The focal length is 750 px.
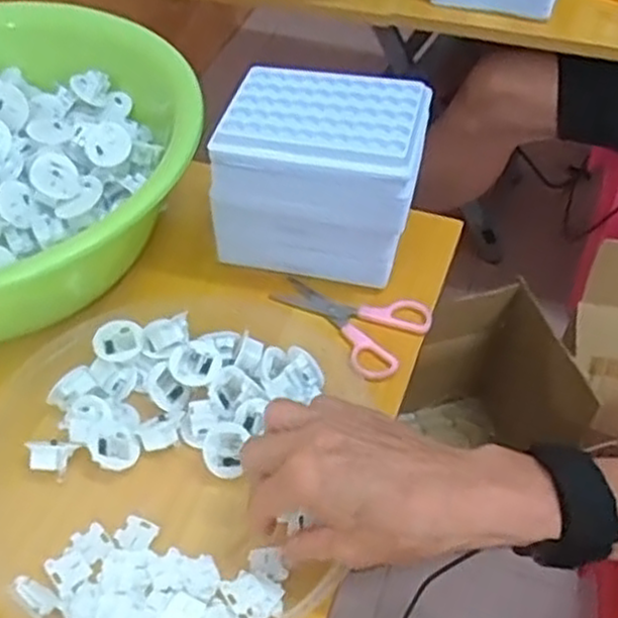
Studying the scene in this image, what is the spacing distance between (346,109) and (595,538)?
0.299 m

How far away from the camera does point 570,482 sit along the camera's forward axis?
0.333m

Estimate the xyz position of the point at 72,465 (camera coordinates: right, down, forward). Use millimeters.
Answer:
(-145, 96, 455)

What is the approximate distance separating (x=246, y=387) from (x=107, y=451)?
93 mm

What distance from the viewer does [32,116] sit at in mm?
562

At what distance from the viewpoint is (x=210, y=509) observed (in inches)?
17.26

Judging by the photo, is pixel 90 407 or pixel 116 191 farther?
pixel 116 191

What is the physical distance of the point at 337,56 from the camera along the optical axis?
1.576 meters

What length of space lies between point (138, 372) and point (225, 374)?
0.193ft

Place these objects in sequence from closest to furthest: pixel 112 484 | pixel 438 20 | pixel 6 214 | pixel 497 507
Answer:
pixel 497 507, pixel 112 484, pixel 6 214, pixel 438 20

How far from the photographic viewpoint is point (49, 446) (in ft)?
1.466

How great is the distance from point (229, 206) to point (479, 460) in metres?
0.251

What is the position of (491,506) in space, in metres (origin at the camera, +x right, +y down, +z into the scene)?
(0.080, 0.086, 0.327)

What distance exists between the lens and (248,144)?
1.547 feet

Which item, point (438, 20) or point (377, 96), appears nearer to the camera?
point (377, 96)

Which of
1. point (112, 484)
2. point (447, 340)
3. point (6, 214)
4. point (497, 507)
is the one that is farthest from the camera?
point (447, 340)

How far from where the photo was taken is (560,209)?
1392mm

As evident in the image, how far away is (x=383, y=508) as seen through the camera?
1.085ft

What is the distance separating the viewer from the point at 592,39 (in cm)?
78.0

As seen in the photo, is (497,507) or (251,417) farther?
(251,417)

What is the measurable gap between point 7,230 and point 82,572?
22.6cm

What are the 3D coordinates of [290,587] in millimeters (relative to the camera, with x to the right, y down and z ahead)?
(-10, 152, 402)

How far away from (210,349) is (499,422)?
0.678 metres
